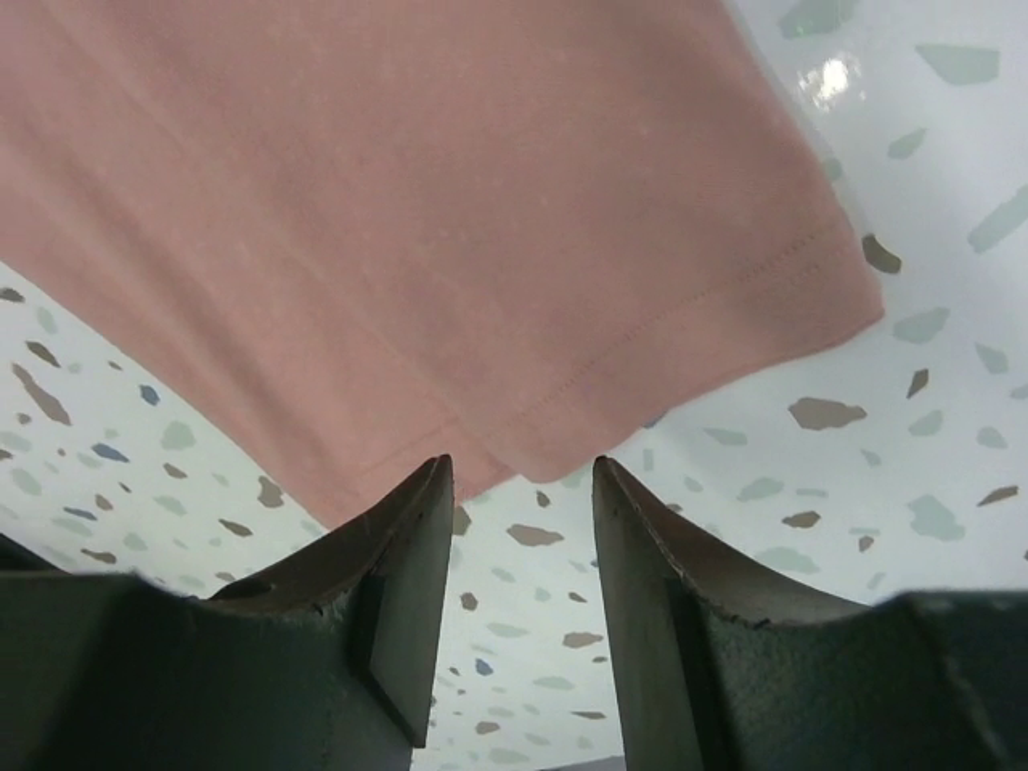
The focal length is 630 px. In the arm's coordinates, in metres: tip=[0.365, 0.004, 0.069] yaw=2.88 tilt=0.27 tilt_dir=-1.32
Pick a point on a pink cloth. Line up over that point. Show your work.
Pink cloth: pixel (394, 232)
Spot straight below the gripper: (548, 338)
Gap right in the picture ≈ -0.046 m
Gap up in the picture ≈ 0.032 m
Picture right, in the arm's axes = (cos(yaw), sin(yaw)) = (cos(2.88), sin(2.88)) = (-0.966, 0.259)
Picture up, in the arm's axes = (-sin(yaw), cos(yaw)) = (-0.259, -0.966)
Move = gap right × picture right + gap up × picture up = -0.046 × (-0.966, 0.259) + 0.032 × (-0.259, -0.966) = (0.036, -0.043) m
Target = tip + move = (0.365, 0.004) + (0.036, -0.043) = (0.401, -0.039) m
Distance to move = √(0.036² + (-0.043)²) = 0.056 m
Lined up already (within 0.02 m)? 0.056 ≥ 0.02, so no
